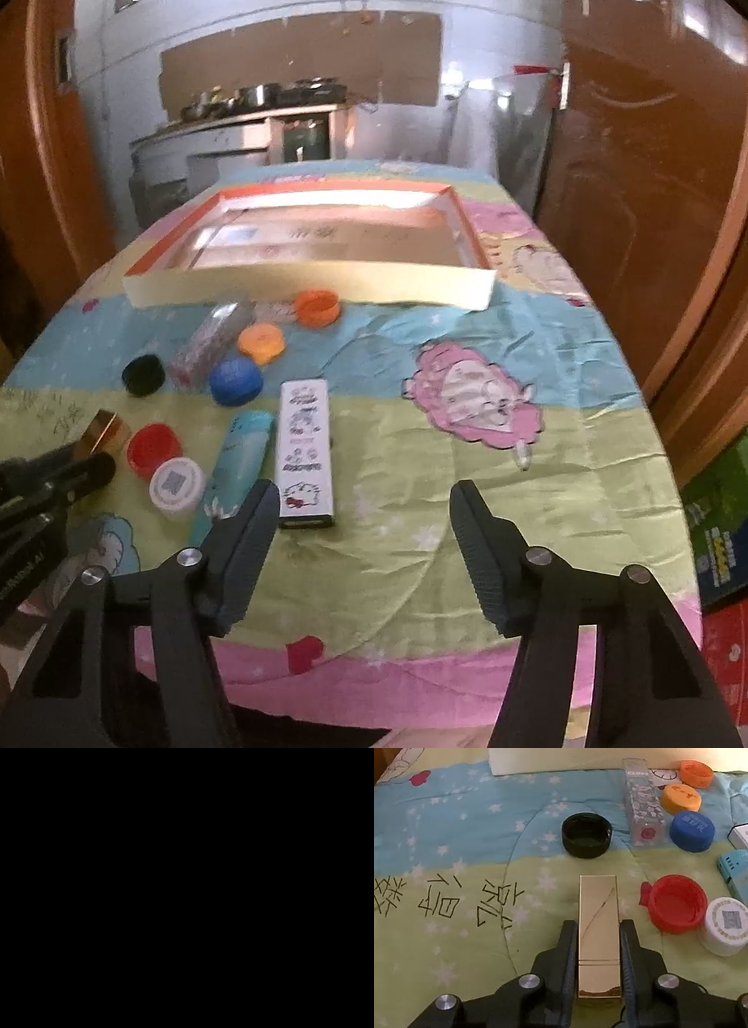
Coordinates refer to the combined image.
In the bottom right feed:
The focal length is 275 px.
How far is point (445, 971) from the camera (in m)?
0.105
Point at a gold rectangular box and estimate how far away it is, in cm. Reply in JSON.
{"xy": [599, 930], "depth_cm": 11.3}
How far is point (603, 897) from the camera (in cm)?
12.3
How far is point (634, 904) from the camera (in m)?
0.142
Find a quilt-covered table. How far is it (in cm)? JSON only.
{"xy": [424, 832], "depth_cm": 15.9}
